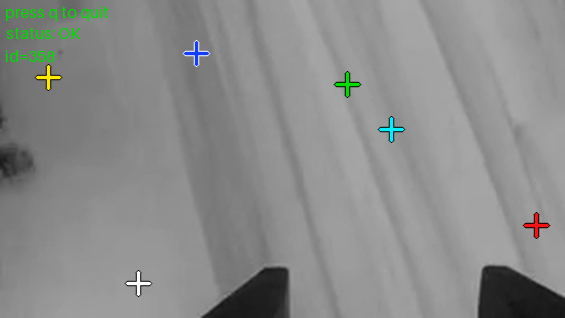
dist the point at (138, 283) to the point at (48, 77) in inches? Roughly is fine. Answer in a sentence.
Between the point at (138, 283) and the point at (48, 77), the distance is 4 inches.

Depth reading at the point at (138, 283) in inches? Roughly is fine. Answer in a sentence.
Looking through the camera, the point at (138, 283) is about 12 inches away.

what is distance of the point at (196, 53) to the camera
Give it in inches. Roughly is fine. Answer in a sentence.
The point at (196, 53) appears at a camera distance of 14 inches.

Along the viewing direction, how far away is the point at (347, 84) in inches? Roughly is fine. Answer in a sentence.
The range from the camera to the point at (347, 84) is 14 inches.

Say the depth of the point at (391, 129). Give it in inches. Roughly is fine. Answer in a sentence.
In this image, the depth of the point at (391, 129) is roughly 13 inches.

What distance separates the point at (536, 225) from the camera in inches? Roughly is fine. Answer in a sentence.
The camera is separated from the point at (536, 225) by 13 inches.

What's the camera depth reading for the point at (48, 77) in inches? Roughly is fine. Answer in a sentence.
Along the camera's viewing axis, the point at (48, 77) is 13 inches out.

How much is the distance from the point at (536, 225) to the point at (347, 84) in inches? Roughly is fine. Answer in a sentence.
Measured in 3D, the distance from the point at (536, 225) to the point at (347, 84) is 5 inches.

